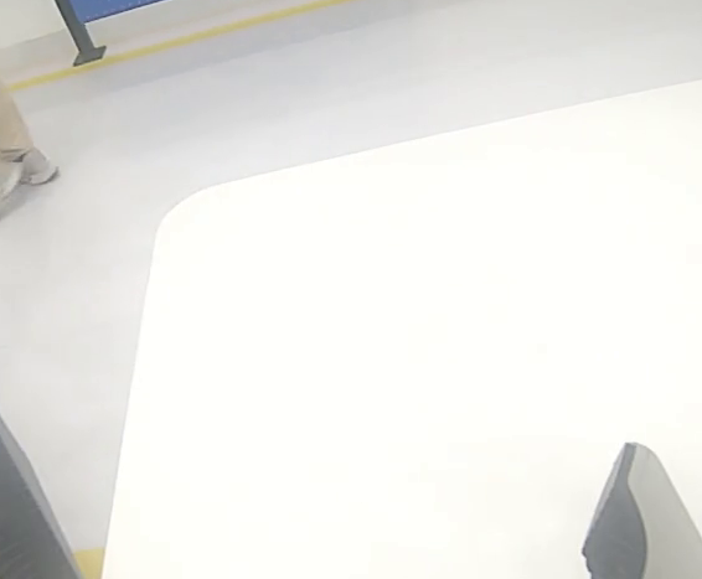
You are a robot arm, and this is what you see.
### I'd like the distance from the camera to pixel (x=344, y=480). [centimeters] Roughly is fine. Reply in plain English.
Measured from the camera, pixel (x=344, y=480) is 27 centimeters away.

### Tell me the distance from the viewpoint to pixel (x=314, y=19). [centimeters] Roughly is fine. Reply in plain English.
Relative to the camera, pixel (x=314, y=19) sits at a depth of 268 centimeters.

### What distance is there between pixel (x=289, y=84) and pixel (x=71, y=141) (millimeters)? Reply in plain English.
In the real scene, pixel (x=289, y=84) and pixel (x=71, y=141) are separated by 854 millimeters, point to point.

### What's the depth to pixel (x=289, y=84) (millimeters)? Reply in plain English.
Looking through the camera, pixel (x=289, y=84) is about 2295 millimeters away.

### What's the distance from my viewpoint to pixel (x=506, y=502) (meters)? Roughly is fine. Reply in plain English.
Measured from the camera, pixel (x=506, y=502) is 0.25 meters away.

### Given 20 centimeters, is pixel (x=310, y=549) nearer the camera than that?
No.

